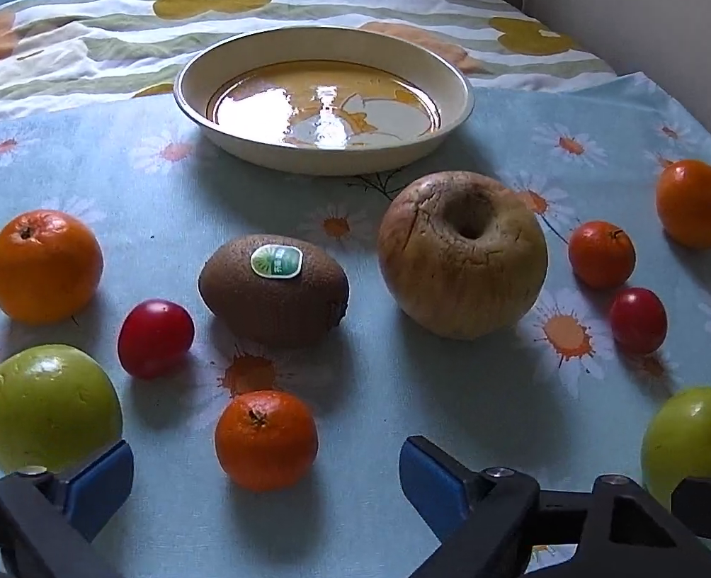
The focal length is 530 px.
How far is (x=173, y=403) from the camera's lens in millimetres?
200

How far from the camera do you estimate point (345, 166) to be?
0.928 ft

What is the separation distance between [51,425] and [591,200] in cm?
32.7

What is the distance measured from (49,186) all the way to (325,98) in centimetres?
19.9

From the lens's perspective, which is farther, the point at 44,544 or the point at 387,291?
the point at 387,291

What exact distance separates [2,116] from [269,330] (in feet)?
2.603

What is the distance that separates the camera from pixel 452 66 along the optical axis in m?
0.355

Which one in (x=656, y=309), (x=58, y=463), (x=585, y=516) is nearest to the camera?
(x=585, y=516)

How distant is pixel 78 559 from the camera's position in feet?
0.200

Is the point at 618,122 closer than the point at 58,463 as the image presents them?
No

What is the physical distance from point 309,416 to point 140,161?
21.7 cm

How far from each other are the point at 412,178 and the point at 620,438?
18.8 centimetres

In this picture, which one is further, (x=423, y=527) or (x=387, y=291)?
(x=387, y=291)

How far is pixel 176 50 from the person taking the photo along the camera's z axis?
0.842 m

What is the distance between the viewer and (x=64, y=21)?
0.910m

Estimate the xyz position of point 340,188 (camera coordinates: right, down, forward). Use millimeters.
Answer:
(-7, -57, 300)

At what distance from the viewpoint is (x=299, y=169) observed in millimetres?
287

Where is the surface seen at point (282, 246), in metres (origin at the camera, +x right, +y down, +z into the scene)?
(-0.030, -0.017, 0.215)

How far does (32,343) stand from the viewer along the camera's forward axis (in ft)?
0.691

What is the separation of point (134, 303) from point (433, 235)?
0.139m

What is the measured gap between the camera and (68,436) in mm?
146

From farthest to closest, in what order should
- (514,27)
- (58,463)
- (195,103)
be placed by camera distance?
(514,27)
(195,103)
(58,463)

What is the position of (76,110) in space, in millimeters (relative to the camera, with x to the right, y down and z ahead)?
(-212, -145, 356)
